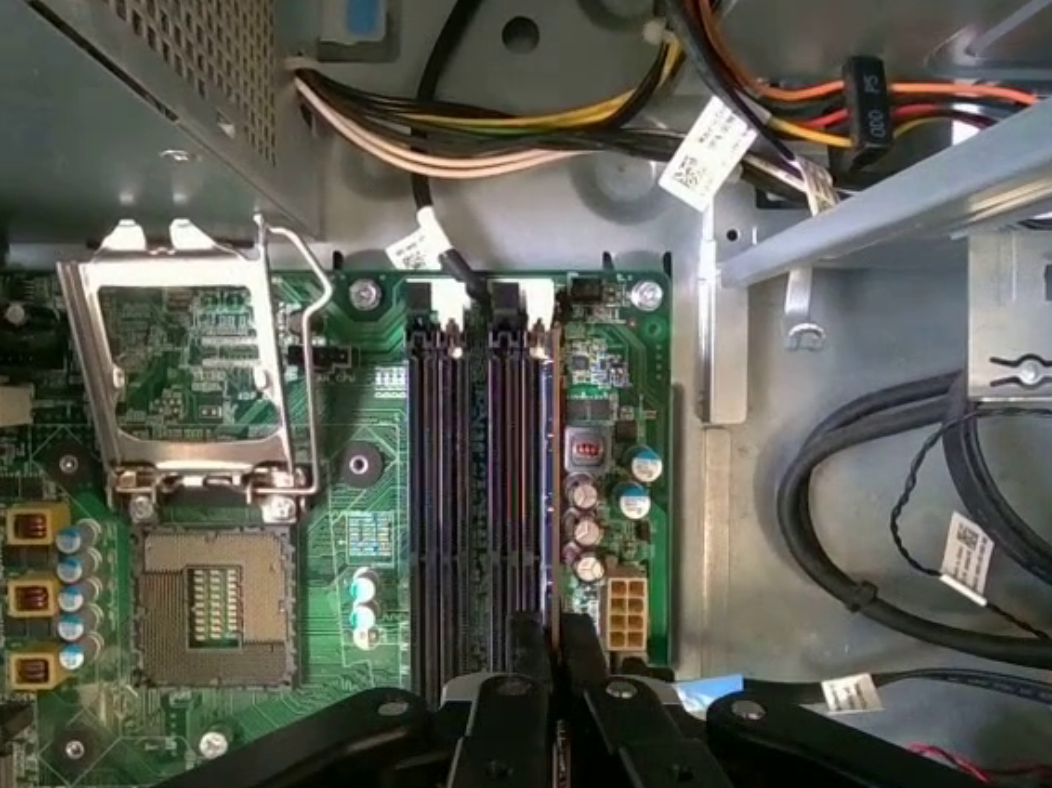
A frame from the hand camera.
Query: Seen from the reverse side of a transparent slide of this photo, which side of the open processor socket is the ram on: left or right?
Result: Left
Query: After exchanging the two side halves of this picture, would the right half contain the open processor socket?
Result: Yes
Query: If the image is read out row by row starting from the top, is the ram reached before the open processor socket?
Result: Yes
